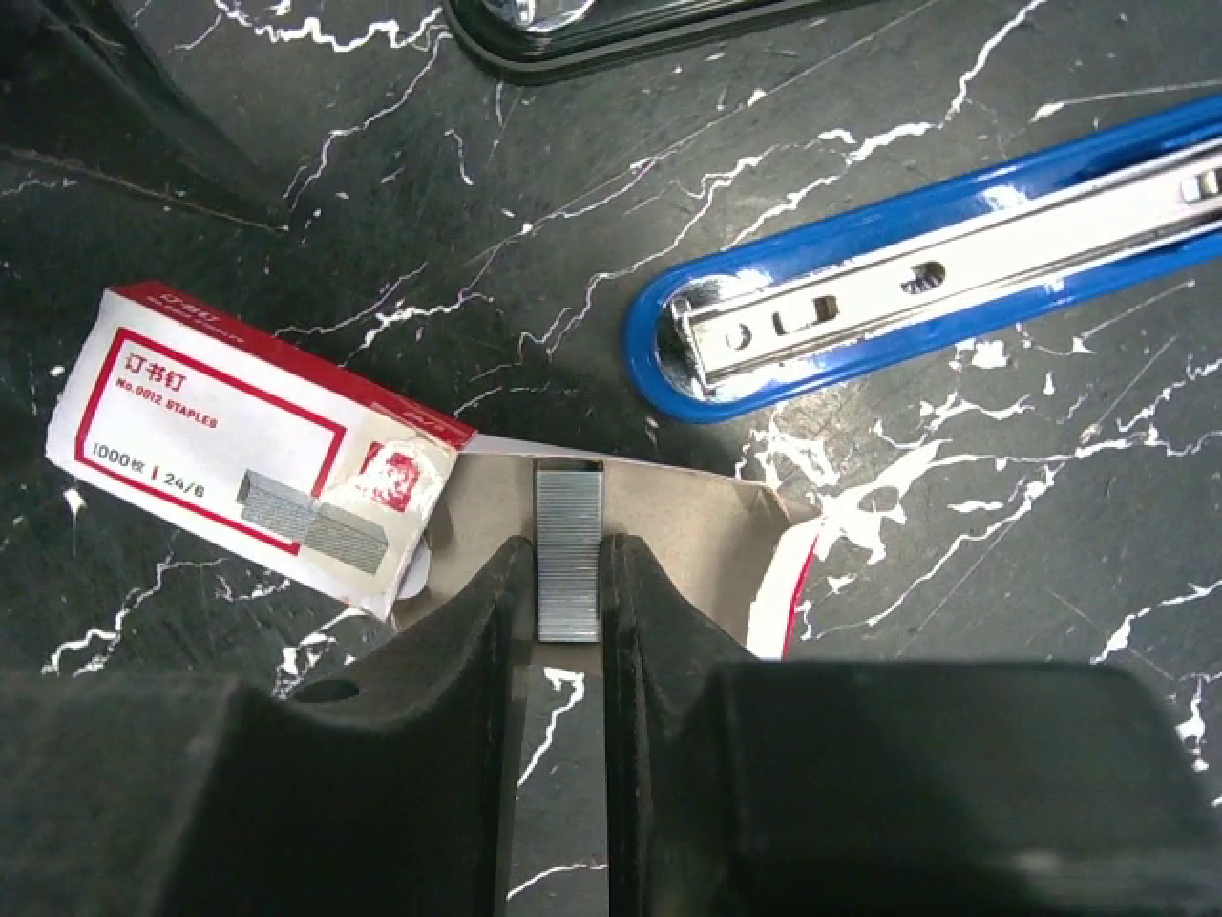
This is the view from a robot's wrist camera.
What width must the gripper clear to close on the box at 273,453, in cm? roughly 3.9 cm
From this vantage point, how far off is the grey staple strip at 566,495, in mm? That's 138 mm.
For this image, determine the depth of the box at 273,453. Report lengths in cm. Maybe 13.4 cm.
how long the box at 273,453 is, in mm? It's 67 mm long.
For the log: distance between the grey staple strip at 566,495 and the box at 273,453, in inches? I get 2.1 in.
